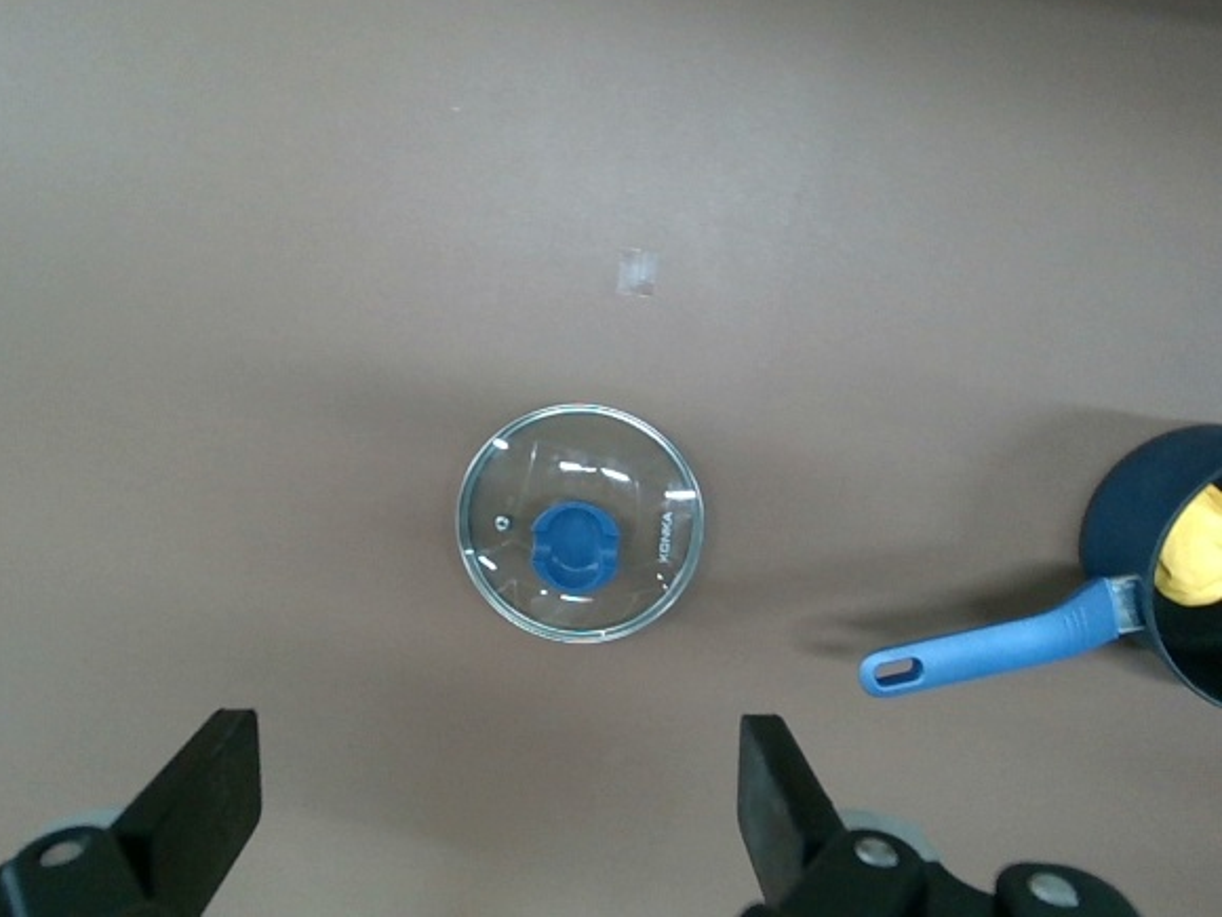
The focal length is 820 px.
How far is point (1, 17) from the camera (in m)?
0.541
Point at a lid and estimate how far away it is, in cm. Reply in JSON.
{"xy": [580, 521], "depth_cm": 51.4}
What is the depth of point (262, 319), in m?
0.561
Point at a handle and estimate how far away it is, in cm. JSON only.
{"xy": [991, 648], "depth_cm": 46.8}
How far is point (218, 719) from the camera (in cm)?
14.5
